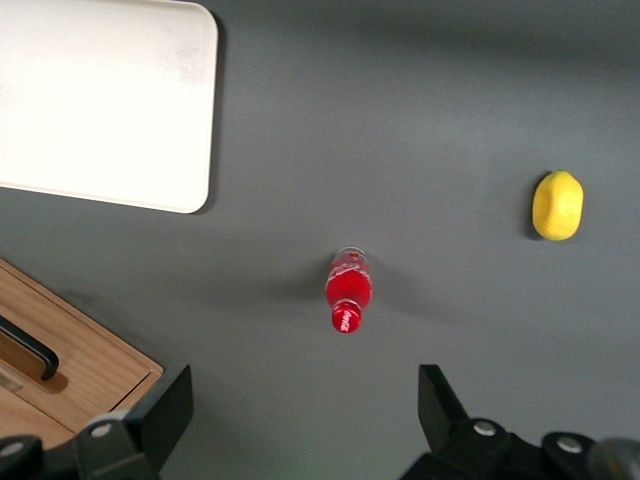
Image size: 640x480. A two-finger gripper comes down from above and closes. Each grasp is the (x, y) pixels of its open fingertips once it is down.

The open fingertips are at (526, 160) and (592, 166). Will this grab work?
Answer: No

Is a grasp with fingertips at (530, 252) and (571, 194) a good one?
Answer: No

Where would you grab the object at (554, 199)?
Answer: [[525, 202], [583, 213]]

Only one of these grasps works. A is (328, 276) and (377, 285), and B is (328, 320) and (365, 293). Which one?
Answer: B

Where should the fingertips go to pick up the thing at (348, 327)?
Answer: [[323, 306], [372, 311]]

